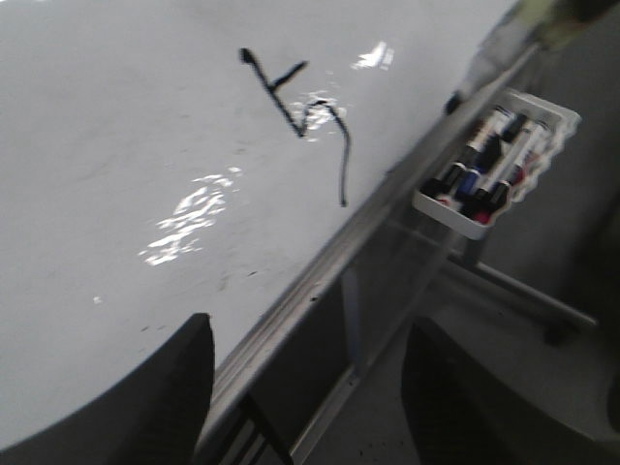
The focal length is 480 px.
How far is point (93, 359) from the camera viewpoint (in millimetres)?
211

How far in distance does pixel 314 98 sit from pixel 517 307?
3.597ft

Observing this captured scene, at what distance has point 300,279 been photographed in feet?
0.87

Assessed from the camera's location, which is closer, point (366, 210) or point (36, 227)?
point (36, 227)

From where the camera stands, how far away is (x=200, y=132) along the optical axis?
246mm

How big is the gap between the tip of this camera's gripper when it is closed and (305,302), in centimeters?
14.8

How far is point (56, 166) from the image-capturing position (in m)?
0.21

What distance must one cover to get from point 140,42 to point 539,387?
1143mm

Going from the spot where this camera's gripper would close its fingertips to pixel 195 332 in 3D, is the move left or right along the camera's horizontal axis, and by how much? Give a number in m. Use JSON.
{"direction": "left", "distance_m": 0.023}

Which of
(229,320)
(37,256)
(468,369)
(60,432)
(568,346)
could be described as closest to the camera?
(60,432)

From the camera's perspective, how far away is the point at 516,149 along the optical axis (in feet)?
1.82

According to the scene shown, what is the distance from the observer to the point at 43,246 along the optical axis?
20.6 centimetres

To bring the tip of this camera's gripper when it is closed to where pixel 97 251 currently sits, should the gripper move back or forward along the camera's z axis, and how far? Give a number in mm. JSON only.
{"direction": "forward", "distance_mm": 100}

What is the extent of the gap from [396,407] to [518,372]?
320 millimetres

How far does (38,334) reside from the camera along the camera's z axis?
0.20 meters

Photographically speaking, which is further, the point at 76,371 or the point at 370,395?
the point at 370,395

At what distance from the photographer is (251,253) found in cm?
25.2

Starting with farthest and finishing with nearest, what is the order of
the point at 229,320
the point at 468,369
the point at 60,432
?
1. the point at 229,320
2. the point at 468,369
3. the point at 60,432

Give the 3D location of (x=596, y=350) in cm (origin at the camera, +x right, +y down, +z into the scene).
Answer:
(66.8, 32.0, 112.7)

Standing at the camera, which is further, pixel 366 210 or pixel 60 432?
pixel 366 210

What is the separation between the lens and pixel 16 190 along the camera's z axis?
0.20 meters

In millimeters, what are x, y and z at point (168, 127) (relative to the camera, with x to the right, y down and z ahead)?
(-71, -43, 238)

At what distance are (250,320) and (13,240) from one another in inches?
4.45

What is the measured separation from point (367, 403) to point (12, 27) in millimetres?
971

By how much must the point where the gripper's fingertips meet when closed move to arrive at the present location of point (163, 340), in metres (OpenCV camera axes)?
(-0.069, 0.027, 0.110)

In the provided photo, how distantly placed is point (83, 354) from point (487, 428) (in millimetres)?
189

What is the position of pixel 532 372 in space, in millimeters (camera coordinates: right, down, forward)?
(509, 366, 1108)
